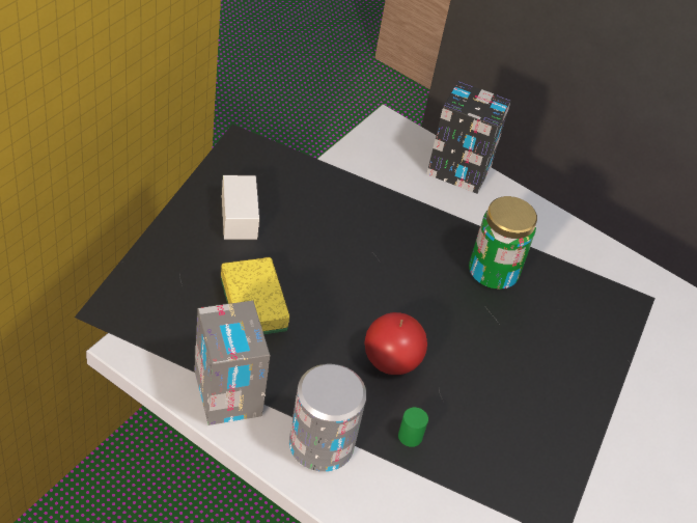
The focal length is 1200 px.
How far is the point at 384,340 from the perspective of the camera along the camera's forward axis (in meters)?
1.39

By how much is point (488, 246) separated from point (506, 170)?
1.487ft

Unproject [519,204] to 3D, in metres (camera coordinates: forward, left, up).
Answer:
(1.494, -0.213, 0.071)

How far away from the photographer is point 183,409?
53.83 inches

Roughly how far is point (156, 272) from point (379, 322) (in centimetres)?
29.4

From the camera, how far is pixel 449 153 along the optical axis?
5.343 feet

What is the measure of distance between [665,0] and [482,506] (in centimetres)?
71.4

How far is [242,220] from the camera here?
152.1 cm

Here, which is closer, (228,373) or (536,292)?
(228,373)

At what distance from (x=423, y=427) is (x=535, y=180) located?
669 mm

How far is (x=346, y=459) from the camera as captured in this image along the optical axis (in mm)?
1333

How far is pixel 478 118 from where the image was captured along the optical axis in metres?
1.57

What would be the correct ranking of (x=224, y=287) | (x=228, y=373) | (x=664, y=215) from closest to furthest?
(x=228, y=373) → (x=224, y=287) → (x=664, y=215)

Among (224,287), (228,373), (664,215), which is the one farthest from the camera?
(664,215)

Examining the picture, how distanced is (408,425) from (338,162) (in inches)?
18.20

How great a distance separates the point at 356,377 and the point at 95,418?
1.13 meters

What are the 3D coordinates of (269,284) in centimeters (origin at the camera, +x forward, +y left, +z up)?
(146.6, 9.7, -2.9)

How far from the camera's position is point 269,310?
1439 millimetres

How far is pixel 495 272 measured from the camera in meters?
1.52

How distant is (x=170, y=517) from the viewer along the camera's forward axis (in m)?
2.29

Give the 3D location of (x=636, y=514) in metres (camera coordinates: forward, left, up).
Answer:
(1.352, -0.325, -0.285)
